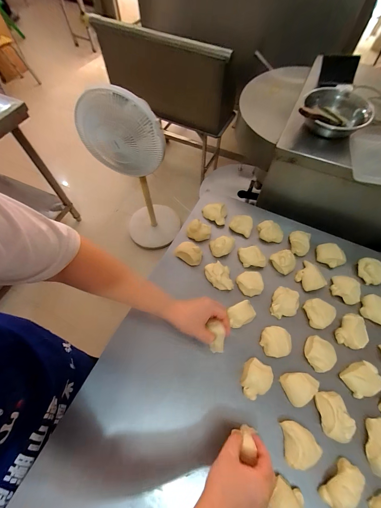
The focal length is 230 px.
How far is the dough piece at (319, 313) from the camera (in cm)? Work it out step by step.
Opposite edges: (304, 311), (336, 311)
True size ≈ 7.4 cm
Size in pixels = 336 − 304 = 32 px
Depth = focal length × true size / size in pixels = 230 × 7.4 / 32 = 53.2 cm
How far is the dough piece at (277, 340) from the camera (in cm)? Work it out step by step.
Opposite edges: (259, 342), (291, 342)
True size ≈ 7.0 cm
Size in pixels = 291 − 259 = 32 px
Depth = focal length × true size / size in pixels = 230 × 7.0 / 32 = 50.3 cm
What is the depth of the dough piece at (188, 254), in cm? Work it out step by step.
Opposite edges: (177, 246), (200, 263)
True size ≈ 7.6 cm
Size in pixels = √((200 − 177)² + (263 − 246)²) = 29 px
Depth = focal length × true size / size in pixels = 230 × 7.6 / 29 = 60.3 cm
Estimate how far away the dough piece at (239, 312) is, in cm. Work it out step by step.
Opposite edges: (229, 325), (255, 311)
True size ≈ 6.6 cm
Size in pixels = √((255 − 229)² + (325 − 311)²) = 30 px
Depth = focal length × true size / size in pixels = 230 × 6.6 / 30 = 50.6 cm
